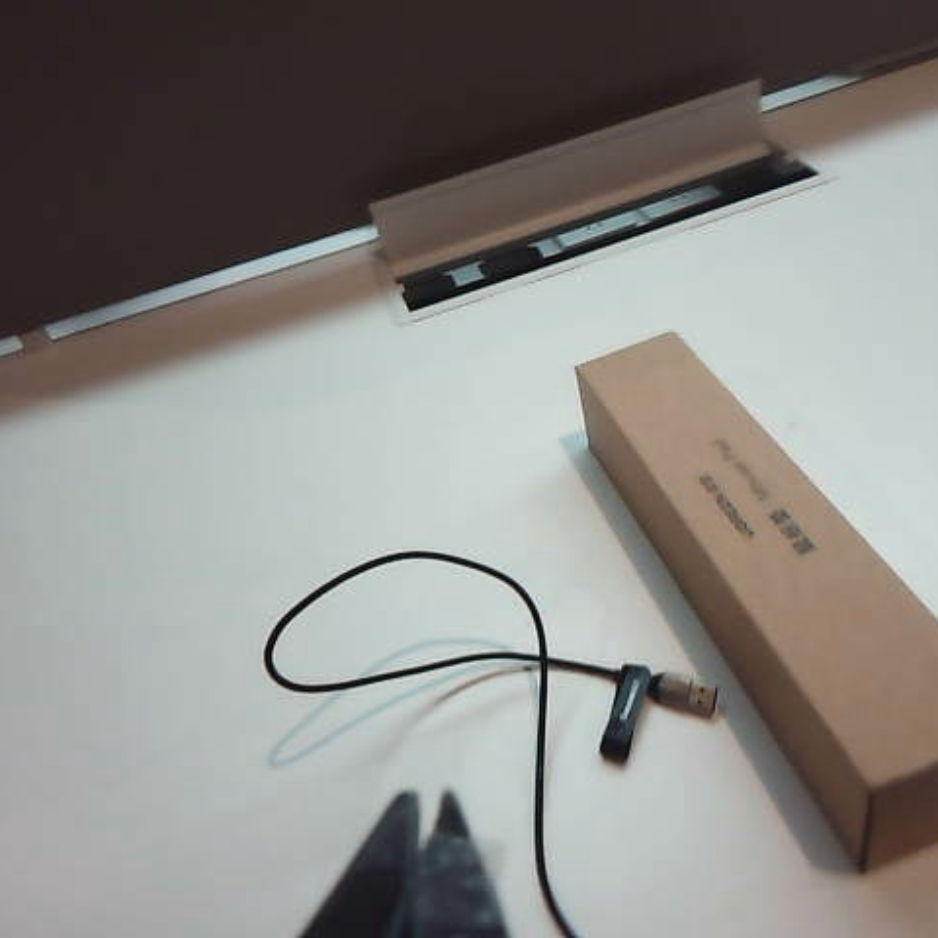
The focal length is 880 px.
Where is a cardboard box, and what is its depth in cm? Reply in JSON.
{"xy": [901, 737], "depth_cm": 32.6}
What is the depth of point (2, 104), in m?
0.663
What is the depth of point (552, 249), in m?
0.771
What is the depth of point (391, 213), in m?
0.783
